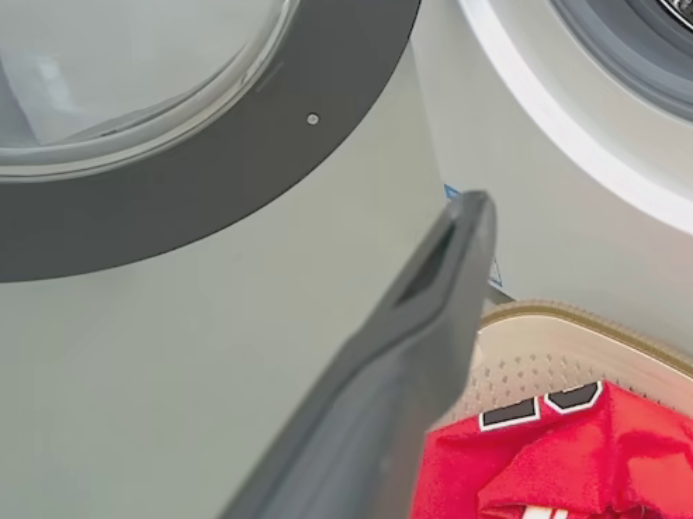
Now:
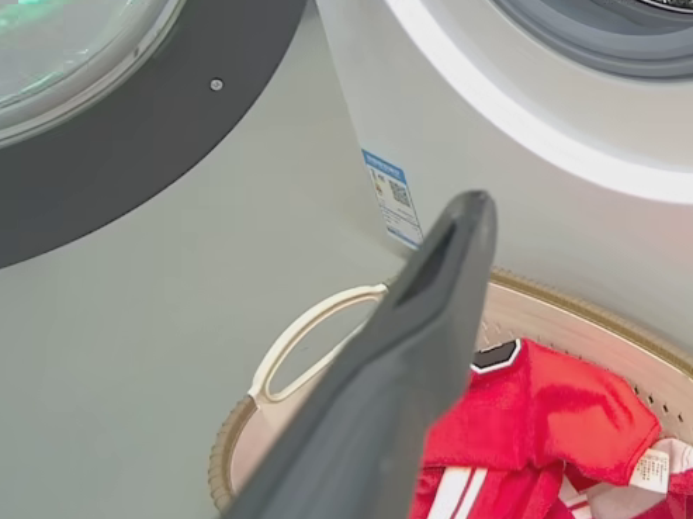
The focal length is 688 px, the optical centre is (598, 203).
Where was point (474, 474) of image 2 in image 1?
[555, 515]
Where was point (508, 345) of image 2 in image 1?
[589, 387]
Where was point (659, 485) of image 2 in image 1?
out of view
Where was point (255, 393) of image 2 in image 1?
hidden
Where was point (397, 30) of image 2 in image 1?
[491, 75]
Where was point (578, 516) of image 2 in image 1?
out of view
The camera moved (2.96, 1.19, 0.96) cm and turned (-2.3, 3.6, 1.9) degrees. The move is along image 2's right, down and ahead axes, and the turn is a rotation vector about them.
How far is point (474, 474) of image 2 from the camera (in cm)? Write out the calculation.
In image 1: (555, 515)
Lens distortion: small
Without the rotation = (555, 515) rotated by (2.3, -3.6, -1.9) degrees = (522, 486)
Parallax in x = 522 − 474 = 48 px
Pixels from centre = 522 − 598 = -76 px
Depth = (focal length × move right − pixels from centre × move ahead) / parallax = (688 × 2.96 − (-76) × 0.96) / 48 = (2036.48 − (-72.96)) / 48 = 2109.44 / 48 = 43.9 cm
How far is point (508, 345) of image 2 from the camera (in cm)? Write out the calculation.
In image 1: (589, 387)
Lens distortion: small
Without the rotation = (589, 387) rotated by (2.3, -3.6, -1.9) degrees = (552, 359)
Parallax in x = 552 − 508 = 44 px
Pixels from centre = 552 − 598 = -46 px
Depth = (focal length × move right − pixels from centre × move ahead) / parallax = (688 × 2.96 − (-46) × 0.96) / 44 = (2036.48 − (-44.16)) / 44 = 2080.64 / 44 = 47.3 cm
